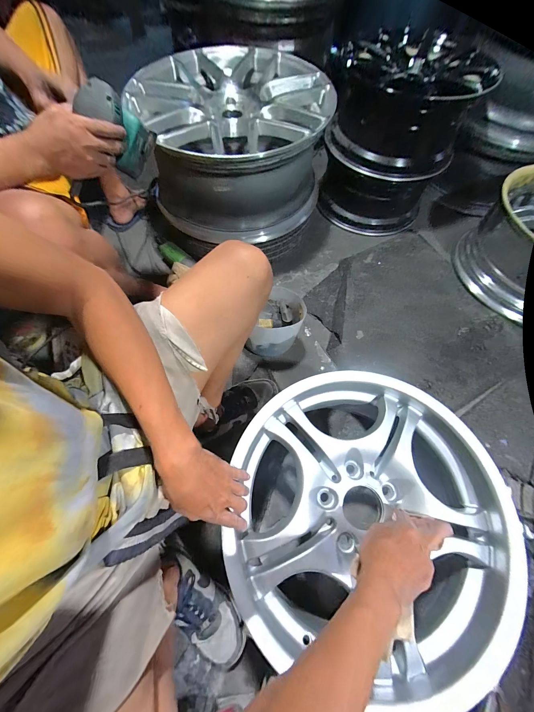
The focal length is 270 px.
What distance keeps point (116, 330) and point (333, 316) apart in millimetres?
672

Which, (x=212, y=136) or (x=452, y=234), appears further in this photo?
(x=452, y=234)

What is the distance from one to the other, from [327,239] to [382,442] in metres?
0.829

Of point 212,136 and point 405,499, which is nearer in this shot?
point 405,499

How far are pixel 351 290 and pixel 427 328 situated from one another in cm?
26.2

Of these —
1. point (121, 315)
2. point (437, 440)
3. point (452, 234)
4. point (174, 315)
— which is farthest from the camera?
point (452, 234)

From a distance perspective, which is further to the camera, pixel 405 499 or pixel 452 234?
pixel 452 234

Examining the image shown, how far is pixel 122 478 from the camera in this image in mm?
317

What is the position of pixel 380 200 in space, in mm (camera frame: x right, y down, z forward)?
(411, -564, 960)

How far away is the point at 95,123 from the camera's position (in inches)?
16.81

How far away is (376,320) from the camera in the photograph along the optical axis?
854 mm

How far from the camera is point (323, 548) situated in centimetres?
42.2

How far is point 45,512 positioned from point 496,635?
57.9cm

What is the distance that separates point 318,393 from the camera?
52.6 centimetres

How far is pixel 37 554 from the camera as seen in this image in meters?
0.196

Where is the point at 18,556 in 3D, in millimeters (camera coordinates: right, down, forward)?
(-172, 138, 184)

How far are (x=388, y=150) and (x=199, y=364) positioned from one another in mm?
932

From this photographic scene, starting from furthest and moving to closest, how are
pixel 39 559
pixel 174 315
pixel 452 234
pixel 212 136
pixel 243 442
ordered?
pixel 452 234 > pixel 212 136 > pixel 243 442 > pixel 174 315 > pixel 39 559

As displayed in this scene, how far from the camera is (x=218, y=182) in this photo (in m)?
0.681

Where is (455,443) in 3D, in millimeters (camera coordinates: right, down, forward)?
(349, 162, 491)

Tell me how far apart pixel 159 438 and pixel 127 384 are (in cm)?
7.2

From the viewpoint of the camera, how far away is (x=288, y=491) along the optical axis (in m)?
0.628

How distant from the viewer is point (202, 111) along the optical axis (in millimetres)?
712
